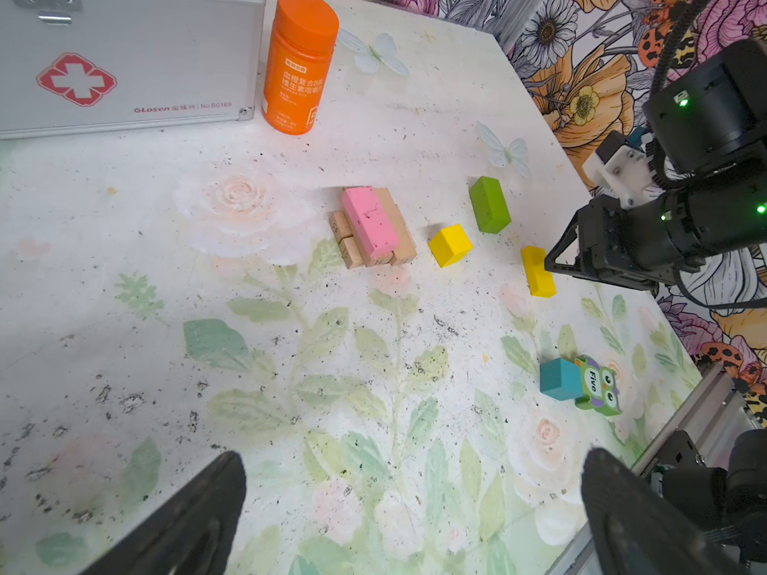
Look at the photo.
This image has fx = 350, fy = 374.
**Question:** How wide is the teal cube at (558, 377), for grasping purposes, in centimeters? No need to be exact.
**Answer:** 4 centimeters

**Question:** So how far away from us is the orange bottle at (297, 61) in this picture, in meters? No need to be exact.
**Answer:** 0.30 meters

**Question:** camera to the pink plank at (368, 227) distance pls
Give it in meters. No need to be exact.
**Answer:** 0.31 meters

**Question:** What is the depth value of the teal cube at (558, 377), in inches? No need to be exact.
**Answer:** 14 inches

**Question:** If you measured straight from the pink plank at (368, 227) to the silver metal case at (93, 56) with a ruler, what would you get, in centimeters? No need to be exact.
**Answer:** 21 centimeters

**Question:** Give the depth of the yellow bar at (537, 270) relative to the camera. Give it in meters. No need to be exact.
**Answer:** 0.44 meters

